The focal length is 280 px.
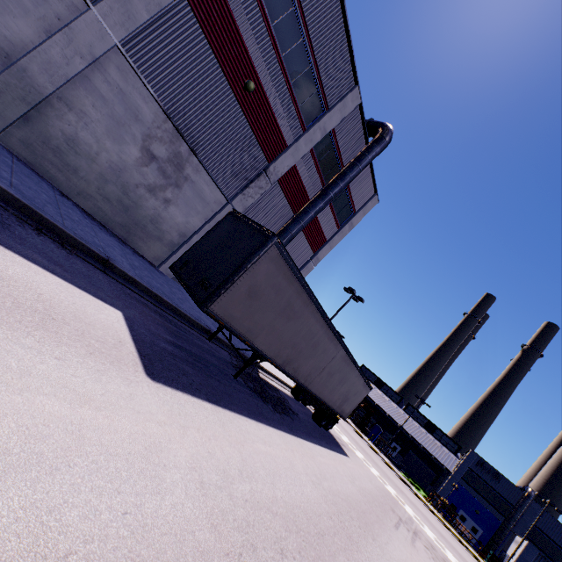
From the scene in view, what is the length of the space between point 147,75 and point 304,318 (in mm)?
10543

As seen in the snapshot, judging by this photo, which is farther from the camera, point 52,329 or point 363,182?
point 363,182

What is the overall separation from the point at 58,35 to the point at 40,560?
1234cm

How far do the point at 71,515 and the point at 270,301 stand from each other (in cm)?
677

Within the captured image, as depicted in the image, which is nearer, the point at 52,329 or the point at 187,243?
the point at 52,329

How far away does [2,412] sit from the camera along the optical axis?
97.7 inches

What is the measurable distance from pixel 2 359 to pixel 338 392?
49.5ft

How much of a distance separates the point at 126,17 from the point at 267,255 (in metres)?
9.15

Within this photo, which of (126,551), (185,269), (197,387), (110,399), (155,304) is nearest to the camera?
(126,551)

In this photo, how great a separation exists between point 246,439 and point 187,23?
13776 millimetres

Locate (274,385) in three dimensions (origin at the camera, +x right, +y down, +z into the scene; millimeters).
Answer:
(-365, 5769, 15578)

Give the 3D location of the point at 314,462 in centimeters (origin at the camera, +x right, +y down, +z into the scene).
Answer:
(113, 606, 940)

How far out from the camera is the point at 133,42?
9.60 m

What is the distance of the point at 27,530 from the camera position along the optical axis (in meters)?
1.96

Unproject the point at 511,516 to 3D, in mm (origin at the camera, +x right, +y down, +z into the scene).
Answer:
(30172, 30862, 36781)

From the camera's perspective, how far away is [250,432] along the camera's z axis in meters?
6.90

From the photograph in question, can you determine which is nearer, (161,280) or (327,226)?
(161,280)

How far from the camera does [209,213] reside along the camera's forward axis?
47.1ft

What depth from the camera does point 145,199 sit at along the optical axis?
12.2 metres

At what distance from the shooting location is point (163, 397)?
492 cm

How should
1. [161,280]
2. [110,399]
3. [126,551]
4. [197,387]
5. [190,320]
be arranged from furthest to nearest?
[161,280] → [190,320] → [197,387] → [110,399] → [126,551]

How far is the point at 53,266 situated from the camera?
5562 millimetres

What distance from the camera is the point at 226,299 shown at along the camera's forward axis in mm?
7691
